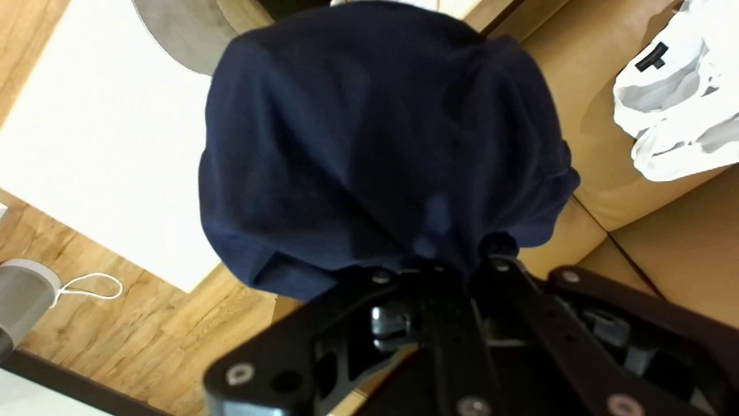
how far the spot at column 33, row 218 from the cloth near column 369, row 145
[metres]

about 1.804 m

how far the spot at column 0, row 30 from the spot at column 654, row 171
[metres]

about 1.621 m

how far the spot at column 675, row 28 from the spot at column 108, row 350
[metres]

about 2.263 m

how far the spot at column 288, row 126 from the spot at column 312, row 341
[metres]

about 0.063 m

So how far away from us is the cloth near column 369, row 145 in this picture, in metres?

about 0.124 m

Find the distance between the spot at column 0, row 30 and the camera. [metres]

about 1.145 m

